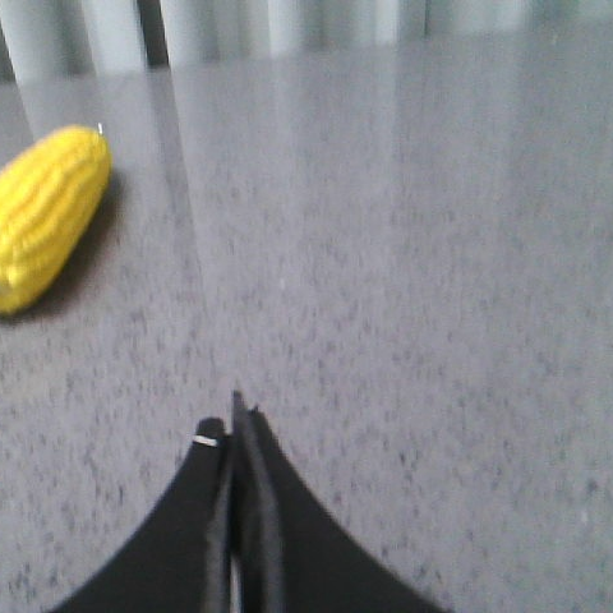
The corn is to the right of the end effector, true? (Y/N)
N
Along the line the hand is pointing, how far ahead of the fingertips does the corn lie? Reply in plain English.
The along-axis distance from the fingertips to the corn works out to 0.17 m.
